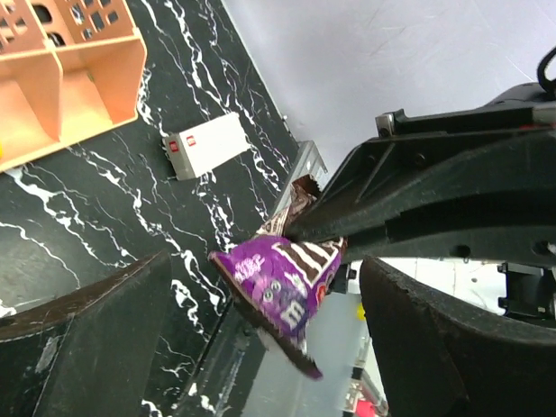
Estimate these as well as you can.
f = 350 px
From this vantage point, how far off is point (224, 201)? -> 51.0 centimeters.
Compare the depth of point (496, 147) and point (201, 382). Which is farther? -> Point (201, 382).
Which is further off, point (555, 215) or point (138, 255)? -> Point (138, 255).
